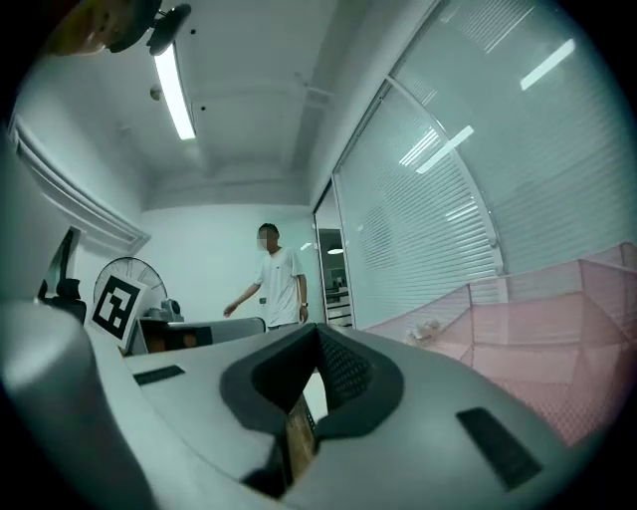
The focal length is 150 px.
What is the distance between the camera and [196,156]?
66.68 inches

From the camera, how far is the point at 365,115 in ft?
2.89

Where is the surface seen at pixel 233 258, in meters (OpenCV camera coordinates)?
(-1.168, 0.084, 1.886)

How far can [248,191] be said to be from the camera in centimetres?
221.9

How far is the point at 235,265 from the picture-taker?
187.0 centimetres

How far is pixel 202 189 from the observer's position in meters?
2.02

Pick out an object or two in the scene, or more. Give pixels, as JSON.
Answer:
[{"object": "desk organizer", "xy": [557, 349]}]

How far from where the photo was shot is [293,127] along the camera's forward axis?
174.2 cm

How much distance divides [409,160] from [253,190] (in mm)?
2287

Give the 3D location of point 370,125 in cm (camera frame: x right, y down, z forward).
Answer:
(38.6, -96.0, 90.5)

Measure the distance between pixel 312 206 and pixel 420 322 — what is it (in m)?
2.07

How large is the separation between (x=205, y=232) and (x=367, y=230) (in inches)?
84.65

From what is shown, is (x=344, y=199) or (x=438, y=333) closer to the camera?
(x=438, y=333)

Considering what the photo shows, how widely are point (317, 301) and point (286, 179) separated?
208.7 centimetres

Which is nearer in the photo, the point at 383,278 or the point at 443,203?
the point at 443,203

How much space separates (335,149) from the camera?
1402 millimetres

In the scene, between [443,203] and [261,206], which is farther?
[261,206]

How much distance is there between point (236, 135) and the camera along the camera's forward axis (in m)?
1.75
